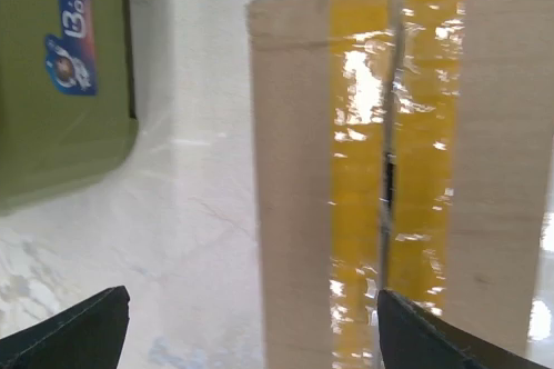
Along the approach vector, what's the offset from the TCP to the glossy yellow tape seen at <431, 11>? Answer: around 74 millimeters
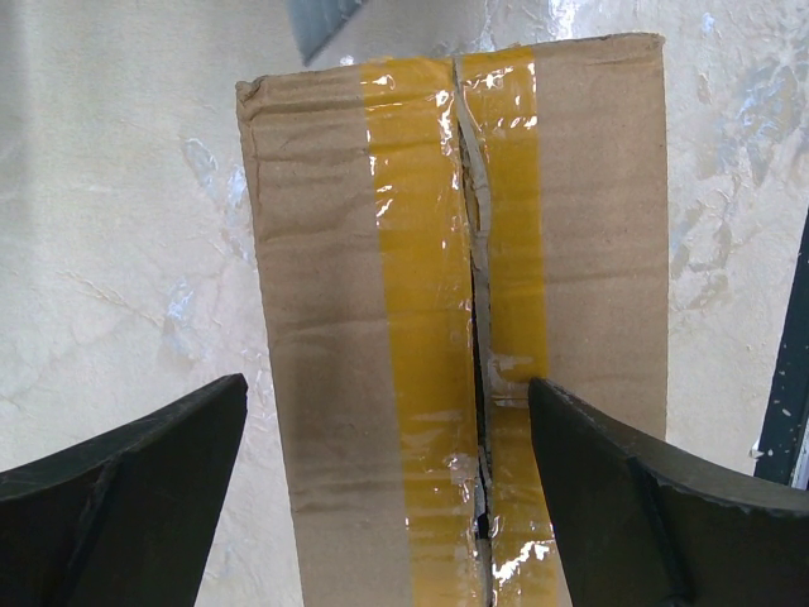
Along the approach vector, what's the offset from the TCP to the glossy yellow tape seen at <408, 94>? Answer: around 39 millimeters
